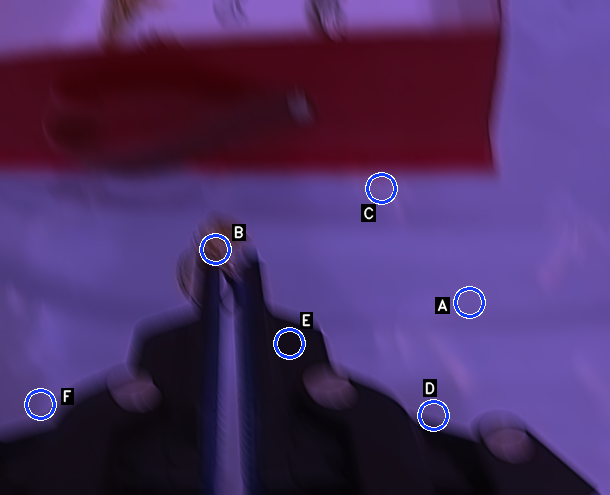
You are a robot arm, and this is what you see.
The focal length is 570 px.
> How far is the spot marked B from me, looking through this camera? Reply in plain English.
Looks like 13.7 centimeters.
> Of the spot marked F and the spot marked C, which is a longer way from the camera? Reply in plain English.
It's the spot marked C.
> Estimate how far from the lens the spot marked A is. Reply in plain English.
Depth: 24.6 centimeters.
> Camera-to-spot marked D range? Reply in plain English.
It's 21.7 centimeters away.
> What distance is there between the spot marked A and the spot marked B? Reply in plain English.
Approximately 14.7 centimeters.
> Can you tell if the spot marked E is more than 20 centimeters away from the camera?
No.
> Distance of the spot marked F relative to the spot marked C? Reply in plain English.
Estimated: 19.7 centimeters.
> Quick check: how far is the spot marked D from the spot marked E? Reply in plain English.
~14.0 centimeters
